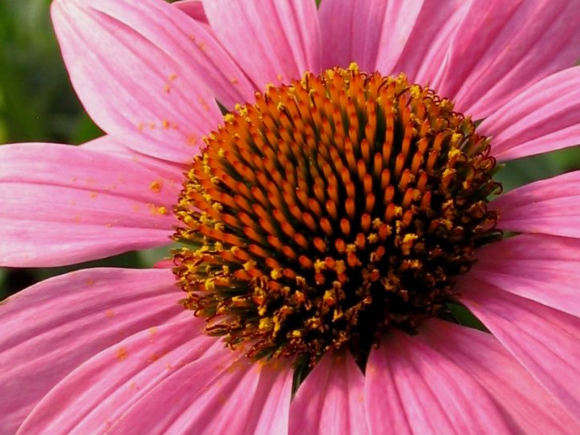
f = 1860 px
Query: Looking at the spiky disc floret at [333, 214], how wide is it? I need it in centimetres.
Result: Approximately 3.5 cm
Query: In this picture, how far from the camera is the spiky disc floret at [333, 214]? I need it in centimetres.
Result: Approximately 19.7 cm
